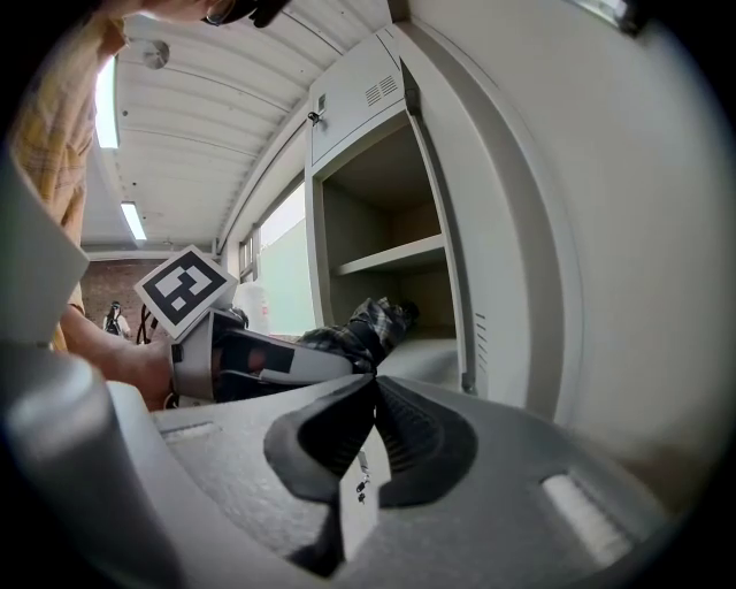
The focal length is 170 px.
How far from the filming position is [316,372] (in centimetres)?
12.4

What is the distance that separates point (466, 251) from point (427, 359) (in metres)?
0.230

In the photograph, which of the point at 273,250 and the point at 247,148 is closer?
the point at 247,148

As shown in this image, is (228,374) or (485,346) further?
(485,346)

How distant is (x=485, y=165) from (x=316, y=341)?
17.8 cm

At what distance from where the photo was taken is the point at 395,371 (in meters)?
0.288

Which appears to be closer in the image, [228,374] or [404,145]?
[228,374]

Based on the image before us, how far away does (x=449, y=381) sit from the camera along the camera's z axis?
0.220m

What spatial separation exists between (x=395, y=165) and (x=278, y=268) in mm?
2172

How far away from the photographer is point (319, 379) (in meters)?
0.123

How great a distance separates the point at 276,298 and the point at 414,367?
2327mm

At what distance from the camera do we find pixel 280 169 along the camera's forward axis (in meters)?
1.632

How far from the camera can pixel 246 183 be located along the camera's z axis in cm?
183.0

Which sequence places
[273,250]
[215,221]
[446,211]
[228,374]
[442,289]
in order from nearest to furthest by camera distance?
[228,374] < [446,211] < [442,289] < [273,250] < [215,221]

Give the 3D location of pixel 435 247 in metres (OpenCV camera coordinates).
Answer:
(0.099, -0.066, 0.251)

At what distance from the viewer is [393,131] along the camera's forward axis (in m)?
0.246

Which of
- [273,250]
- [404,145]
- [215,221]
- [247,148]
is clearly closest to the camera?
[404,145]

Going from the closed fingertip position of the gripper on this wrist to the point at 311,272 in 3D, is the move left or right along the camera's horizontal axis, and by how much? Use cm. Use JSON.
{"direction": "left", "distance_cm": 11.8}

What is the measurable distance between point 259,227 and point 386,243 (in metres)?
3.096

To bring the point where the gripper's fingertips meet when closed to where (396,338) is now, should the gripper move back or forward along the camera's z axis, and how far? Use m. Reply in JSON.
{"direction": "forward", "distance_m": 0.085}

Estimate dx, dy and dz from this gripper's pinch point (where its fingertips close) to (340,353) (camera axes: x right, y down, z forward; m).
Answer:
(-0.020, 0.004, 0.046)

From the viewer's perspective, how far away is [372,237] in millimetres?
543

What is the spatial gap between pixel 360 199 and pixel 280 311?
6.836ft

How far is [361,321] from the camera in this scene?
7.81 inches

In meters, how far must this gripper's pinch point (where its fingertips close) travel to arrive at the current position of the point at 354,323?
0.091

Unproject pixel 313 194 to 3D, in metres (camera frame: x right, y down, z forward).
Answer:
(-0.127, -0.217, 0.352)

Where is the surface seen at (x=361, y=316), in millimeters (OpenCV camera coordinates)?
(-10, 30, 202)
